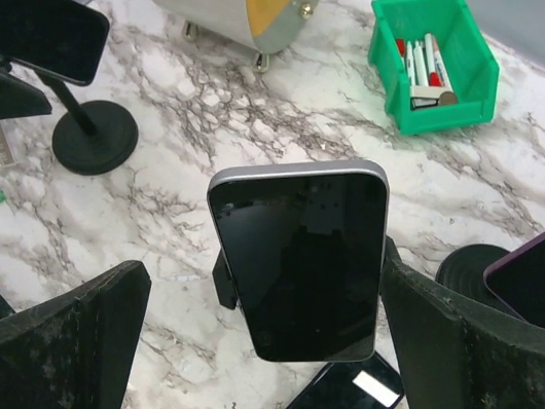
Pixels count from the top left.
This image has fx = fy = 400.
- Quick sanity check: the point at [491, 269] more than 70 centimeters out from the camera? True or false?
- false
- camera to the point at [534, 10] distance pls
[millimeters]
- About 546 millimeters.
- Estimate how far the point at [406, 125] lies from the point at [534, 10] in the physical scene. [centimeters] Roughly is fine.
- About 26 centimeters.
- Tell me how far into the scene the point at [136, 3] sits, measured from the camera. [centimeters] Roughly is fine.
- 66 centimeters, roughly.
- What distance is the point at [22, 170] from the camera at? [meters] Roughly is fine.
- It's about 0.53 meters away.
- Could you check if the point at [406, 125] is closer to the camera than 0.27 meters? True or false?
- false
